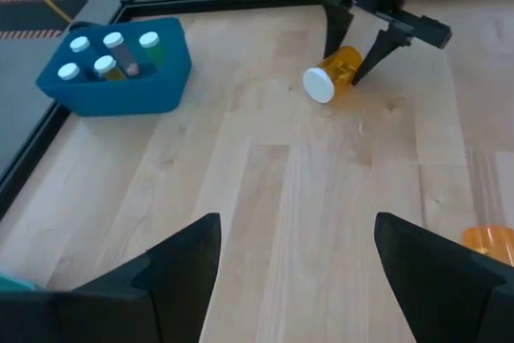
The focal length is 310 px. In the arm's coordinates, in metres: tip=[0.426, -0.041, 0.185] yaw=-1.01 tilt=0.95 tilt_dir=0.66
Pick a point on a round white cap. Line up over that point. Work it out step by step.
Round white cap: pixel (319, 86)
Going straight down, the gripper lands at: (316, 318)
Gap right in the picture: about 0.025 m
Gap up in the picture: about 0.248 m
Picture right, in the arm's axes = (cos(yaw), sin(yaw)) = (cos(-1.01), sin(-1.01)) = (0.532, -0.847)
Picture up, in the arm's axes = (-sin(yaw), cos(yaw)) = (0.847, 0.532)
Move = gap right * picture right + gap up * picture up = 0.025 * (0.532, -0.847) + 0.248 * (0.847, 0.532) = (0.223, 0.111) m
New position = tip + move = (0.426, -0.041) + (0.223, 0.111) = (0.649, 0.070) m
Length of the move = sqrt(0.223^2 + 0.111^2) = 0.249 m
Lined up already (within 0.02 m)? 0.249 >= 0.02, so no
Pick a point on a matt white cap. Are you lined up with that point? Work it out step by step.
Matt white cap: pixel (69, 70)
Going straight down, the gripper lands at: (316, 318)
Gap right in the picture: about -0.303 m
Gap up in the picture: about 0.303 m
Picture right, in the arm's axes = (cos(yaw), sin(yaw)) = (cos(-1.01), sin(-1.01)) = (0.532, -0.847)
Picture up, in the arm's axes = (-sin(yaw), cos(yaw)) = (0.847, 0.532)
Move = gap right * picture right + gap up * picture up = -0.303 * (0.532, -0.847) + 0.303 * (0.847, 0.532) = (0.095, 0.418) m
New position = tip + move = (0.426, -0.041) + (0.095, 0.418) = (0.521, 0.377) m
Length of the move = sqrt(0.095^2 + 0.418^2) = 0.429 m
Lined up (within 0.02 m)? 0.429 >= 0.02, so no
